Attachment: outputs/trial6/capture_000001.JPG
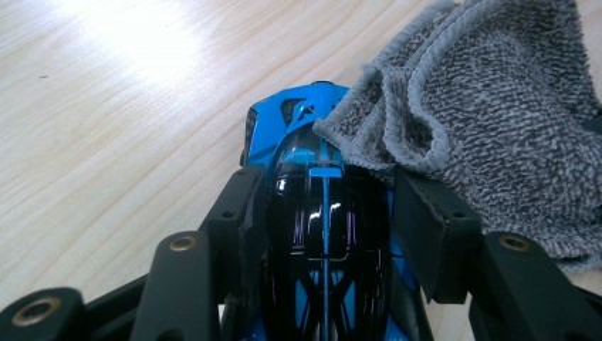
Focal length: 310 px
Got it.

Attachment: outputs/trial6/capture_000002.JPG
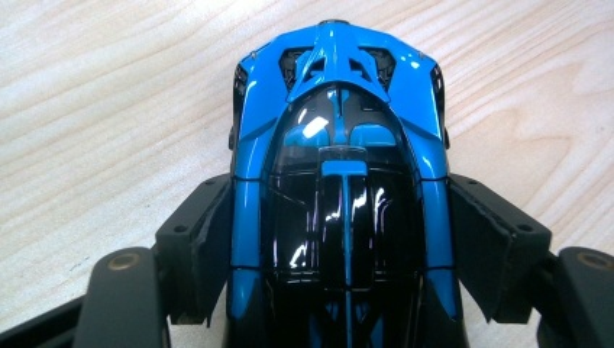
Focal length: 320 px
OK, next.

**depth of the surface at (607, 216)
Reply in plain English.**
The depth at the surface at (607, 216) is 12.0 cm.

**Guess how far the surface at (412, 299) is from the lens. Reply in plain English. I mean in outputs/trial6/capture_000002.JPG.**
The z-distance from the camera to the surface at (412, 299) is 7.8 cm.

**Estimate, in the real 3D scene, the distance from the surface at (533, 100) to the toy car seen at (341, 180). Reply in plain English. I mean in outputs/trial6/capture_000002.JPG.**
The actual distance between the surface at (533, 100) and the toy car seen at (341, 180) is close to 10.8 cm.

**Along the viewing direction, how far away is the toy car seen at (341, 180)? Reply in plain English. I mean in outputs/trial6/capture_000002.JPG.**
By my estimate, the toy car seen at (341, 180) is 7.8 cm from the camera.

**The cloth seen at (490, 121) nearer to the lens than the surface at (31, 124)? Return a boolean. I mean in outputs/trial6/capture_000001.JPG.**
True

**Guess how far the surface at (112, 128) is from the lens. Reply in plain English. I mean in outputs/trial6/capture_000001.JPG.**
The z-distance from the camera to the surface at (112, 128) is 15.9 cm.

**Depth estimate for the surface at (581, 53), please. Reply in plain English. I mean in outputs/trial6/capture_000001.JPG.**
The depth of the surface at (581, 53) is 10.0 cm.

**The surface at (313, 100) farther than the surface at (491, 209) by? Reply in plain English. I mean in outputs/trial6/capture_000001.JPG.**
The additional distance from the camera to the surface at (313, 100), beyond the surface at (491, 209), is 4.2 cm.

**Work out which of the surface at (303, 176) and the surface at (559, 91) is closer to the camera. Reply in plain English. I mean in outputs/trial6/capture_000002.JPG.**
Of the surface at (303, 176) and the surface at (559, 91), the camera is closer to the surface at (303, 176).

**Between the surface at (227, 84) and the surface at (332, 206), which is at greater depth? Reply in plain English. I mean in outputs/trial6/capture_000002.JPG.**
Out of the surface at (227, 84) and the surface at (332, 206), the one further from the camera is the surface at (227, 84).

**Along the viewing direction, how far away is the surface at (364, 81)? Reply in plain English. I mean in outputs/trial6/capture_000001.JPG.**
The z-distance from the camera to the surface at (364, 81) is 10.7 cm.

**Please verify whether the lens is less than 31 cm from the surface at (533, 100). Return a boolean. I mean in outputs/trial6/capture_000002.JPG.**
True

